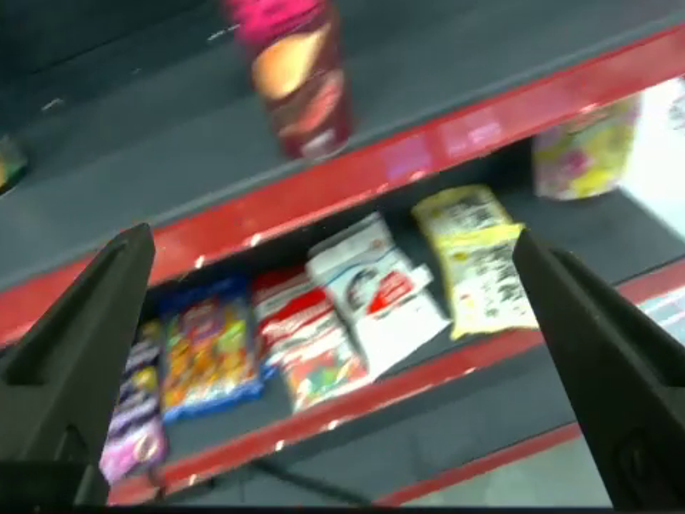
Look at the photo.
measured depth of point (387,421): 1.035 m.
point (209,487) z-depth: 1.010 m.
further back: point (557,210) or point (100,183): Point (557,210).
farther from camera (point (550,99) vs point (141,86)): Point (141,86).
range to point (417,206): 0.869 m.
